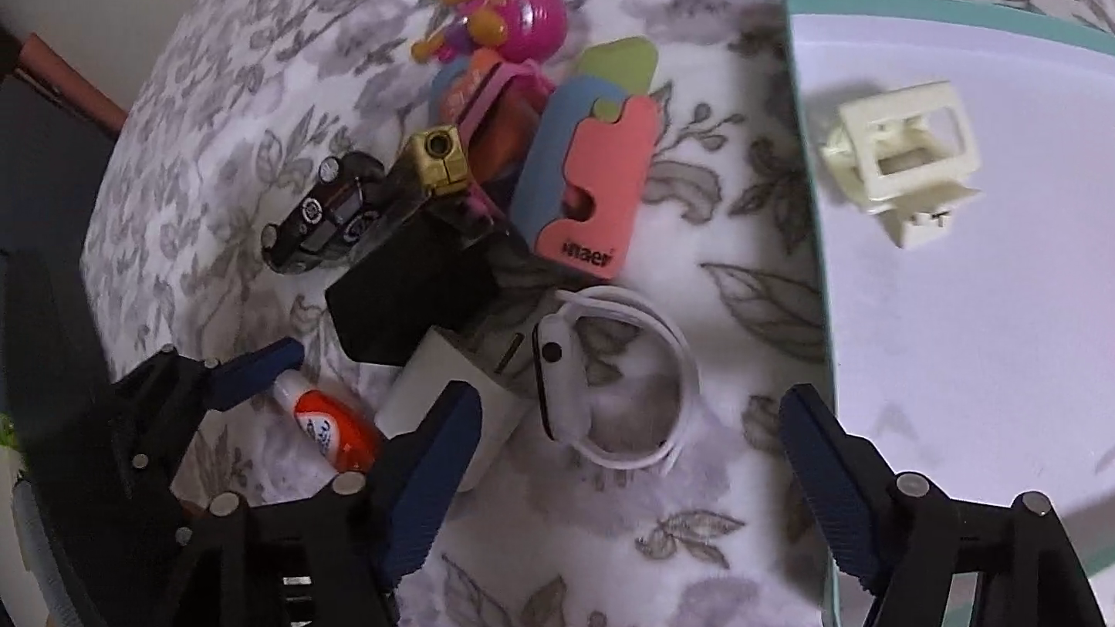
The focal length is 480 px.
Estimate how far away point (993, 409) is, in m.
0.12
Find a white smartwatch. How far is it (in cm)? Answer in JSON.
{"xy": [559, 361], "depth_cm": 13.2}
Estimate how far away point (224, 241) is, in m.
0.22
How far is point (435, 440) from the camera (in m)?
0.09
